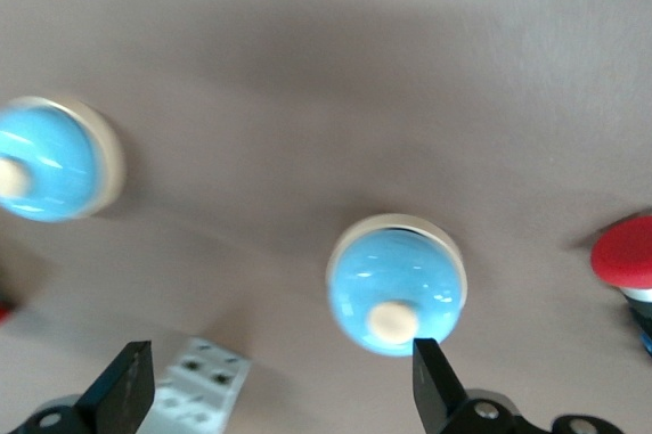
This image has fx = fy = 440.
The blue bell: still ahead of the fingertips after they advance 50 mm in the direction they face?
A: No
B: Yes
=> A: No
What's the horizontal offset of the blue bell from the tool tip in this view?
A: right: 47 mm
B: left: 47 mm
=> A: right: 47 mm
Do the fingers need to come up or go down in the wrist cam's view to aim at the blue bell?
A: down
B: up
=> B: up
